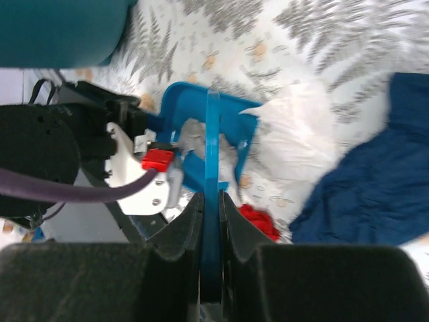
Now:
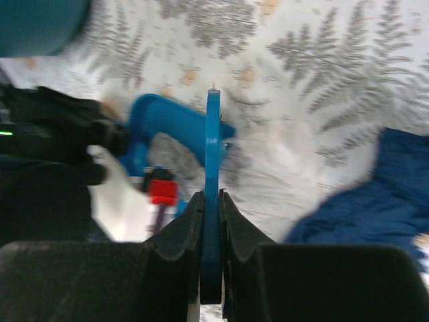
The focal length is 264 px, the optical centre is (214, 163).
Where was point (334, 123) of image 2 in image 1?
[343, 79]
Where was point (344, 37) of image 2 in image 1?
out of view
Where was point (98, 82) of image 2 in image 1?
[138, 81]
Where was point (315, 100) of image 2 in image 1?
[322, 60]
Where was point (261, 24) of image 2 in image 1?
[267, 0]
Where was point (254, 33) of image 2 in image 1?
[261, 9]
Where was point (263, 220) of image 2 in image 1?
[284, 185]
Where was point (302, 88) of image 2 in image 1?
[308, 51]
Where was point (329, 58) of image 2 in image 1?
[331, 16]
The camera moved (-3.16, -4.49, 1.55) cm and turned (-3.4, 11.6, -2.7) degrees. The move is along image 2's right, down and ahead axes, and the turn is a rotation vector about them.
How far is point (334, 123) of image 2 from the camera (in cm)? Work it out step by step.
Match in image 1: (343, 79)
Lens distortion: small
With the camera's turn undone = (343, 79) rotated by (3.4, -11.6, 2.7) degrees = (288, 73)
Disparity in y = 73 − 123 = -50 px
Pixels from centre = 73 − 163 = -90 px
Depth = (focal length × move down − pixels from centre × move ahead) / disparity = (264 × (-4.49) − (-90) × 1.55) / (-50) = (-1185.36 − (-139.5)) / (-50) = -1045.86 / (-50) = 20.9 cm
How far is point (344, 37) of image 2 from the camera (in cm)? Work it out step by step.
Match in image 1: out of view, so can't triangulate
Depth ≈ 18.9 cm
